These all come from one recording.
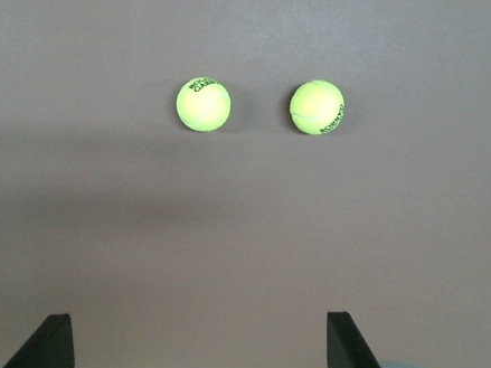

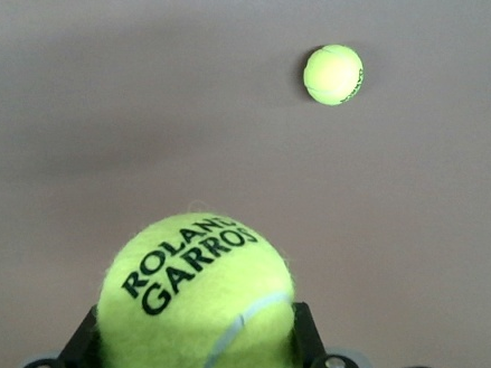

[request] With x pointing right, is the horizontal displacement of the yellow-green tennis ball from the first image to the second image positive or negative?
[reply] Positive
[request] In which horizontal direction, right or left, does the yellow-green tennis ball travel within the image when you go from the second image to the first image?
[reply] Left
